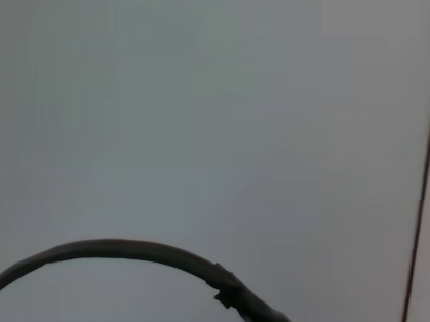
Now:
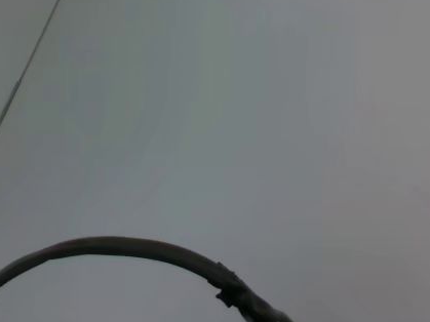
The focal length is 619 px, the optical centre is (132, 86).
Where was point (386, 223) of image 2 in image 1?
[302, 154]
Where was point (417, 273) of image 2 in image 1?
[339, 192]
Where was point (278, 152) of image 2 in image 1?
[195, 117]
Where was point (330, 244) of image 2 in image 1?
[260, 187]
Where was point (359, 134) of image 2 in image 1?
[261, 82]
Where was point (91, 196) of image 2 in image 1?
[37, 205]
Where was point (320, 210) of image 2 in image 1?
[244, 159]
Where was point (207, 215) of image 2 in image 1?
[147, 193]
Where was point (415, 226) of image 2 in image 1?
[327, 150]
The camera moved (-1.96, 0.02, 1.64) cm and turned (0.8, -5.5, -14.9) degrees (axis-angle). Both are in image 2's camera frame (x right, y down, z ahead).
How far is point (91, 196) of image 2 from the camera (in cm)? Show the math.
Match in image 1: (37, 205)
Lens distortion: small
Corrected for the turn = (37, 205) rotated by (-0.8, 5.5, 14.9) degrees = (68, 192)
Shift in x = 68 - 91 = -23 px
Pixels from centre = 68 - 132 = -64 px
Depth = (focal length * move right - pixels from centre * move ahead) / shift = (619 * (-1.96) - (-64) * 1.64) / (-23) = (-1213.24 - (-104.96)) / (-23) = -1108.28 / (-23) = 48.2 cm
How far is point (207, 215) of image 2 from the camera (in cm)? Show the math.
Match in image 1: (147, 193)
Lens distortion: small
Corrected for the turn = (147, 193) rotated by (-0.8, 5.5, 14.9) degrees = (177, 210)
Shift in x = 177 - 207 = -30 px
Pixels from centre = 177 - 132 = 45 px
Depth = (focal length * move right - pixels from centre * move ahead) / shift = (619 * (-1.96) - 45 * 1.64) / (-30) = (-1213.24 - 73.8) / (-30) = -1287.04 / (-30) = 42.9 cm
